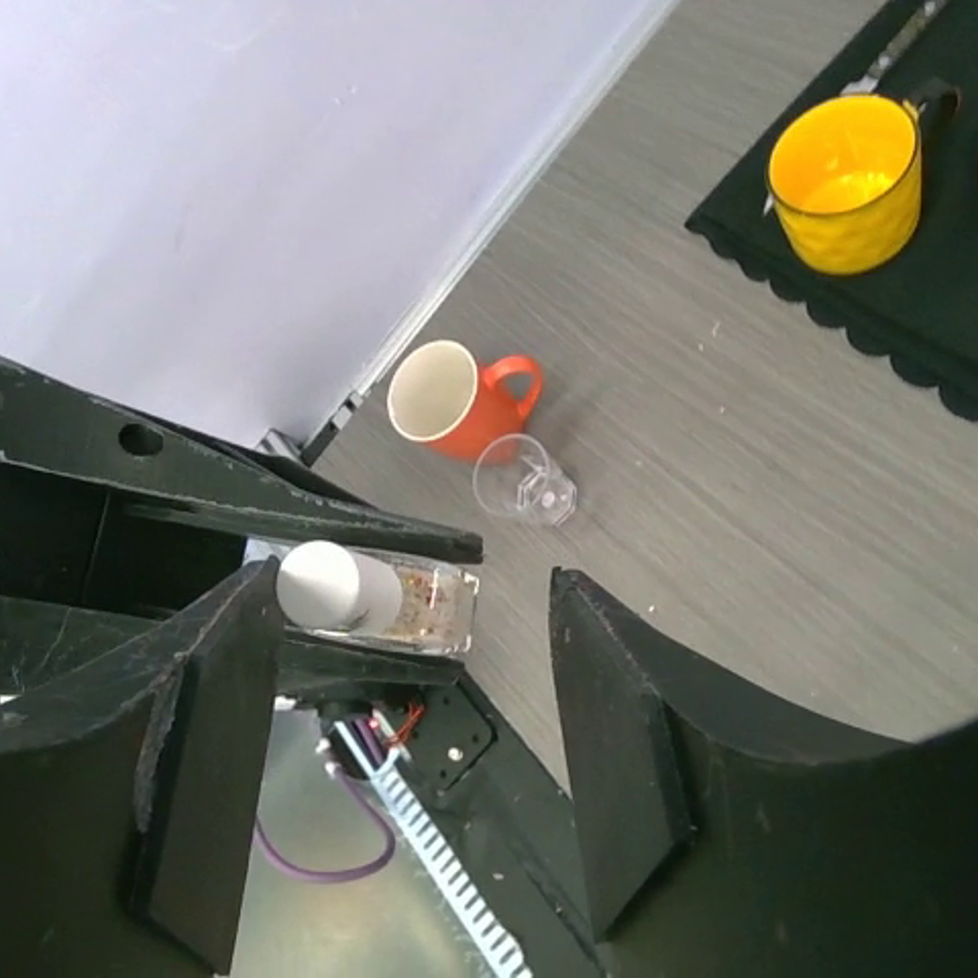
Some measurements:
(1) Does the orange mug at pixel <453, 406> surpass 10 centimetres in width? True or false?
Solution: false
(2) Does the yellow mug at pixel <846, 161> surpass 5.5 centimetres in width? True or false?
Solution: true
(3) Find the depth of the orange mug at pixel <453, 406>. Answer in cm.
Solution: 65.0 centimetres
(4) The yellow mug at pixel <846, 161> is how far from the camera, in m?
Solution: 0.548 metres
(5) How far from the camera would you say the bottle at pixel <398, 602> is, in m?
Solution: 0.160 metres
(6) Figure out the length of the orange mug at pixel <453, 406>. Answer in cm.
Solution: 11.6 centimetres
